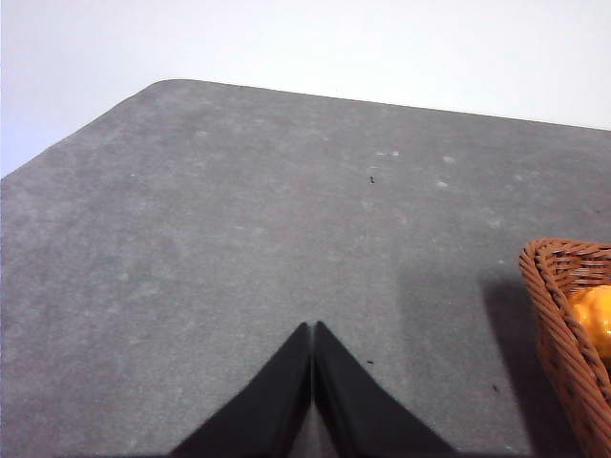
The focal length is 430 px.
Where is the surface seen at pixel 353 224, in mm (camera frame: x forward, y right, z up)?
(400, 33, 4)

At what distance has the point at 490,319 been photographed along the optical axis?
0.312 m

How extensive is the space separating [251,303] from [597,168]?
503 millimetres

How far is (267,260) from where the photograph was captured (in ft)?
1.127

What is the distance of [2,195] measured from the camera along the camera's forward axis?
0.385 m

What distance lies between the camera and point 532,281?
0.247 metres

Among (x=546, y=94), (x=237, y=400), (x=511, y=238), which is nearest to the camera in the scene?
(x=237, y=400)

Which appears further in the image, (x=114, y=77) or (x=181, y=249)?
(x=114, y=77)

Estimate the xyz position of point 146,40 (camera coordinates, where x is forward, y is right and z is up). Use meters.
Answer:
(0.699, -0.274, 0.302)

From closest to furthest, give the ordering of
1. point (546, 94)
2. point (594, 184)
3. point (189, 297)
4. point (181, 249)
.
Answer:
point (189, 297)
point (181, 249)
point (594, 184)
point (546, 94)

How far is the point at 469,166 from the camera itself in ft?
1.753

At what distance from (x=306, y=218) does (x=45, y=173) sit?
26.0cm

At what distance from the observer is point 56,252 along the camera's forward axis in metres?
0.327

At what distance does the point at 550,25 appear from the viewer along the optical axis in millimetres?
645

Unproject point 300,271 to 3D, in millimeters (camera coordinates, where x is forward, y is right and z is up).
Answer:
(336, -14, -33)

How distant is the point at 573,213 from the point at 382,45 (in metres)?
0.388

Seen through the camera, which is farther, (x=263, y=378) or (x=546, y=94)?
(x=546, y=94)

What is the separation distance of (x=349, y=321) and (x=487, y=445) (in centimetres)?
10.7

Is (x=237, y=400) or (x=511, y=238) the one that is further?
(x=511, y=238)

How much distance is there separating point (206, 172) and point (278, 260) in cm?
16.4

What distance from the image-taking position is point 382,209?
428 mm

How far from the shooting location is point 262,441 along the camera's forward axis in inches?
2.80

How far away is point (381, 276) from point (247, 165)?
218mm
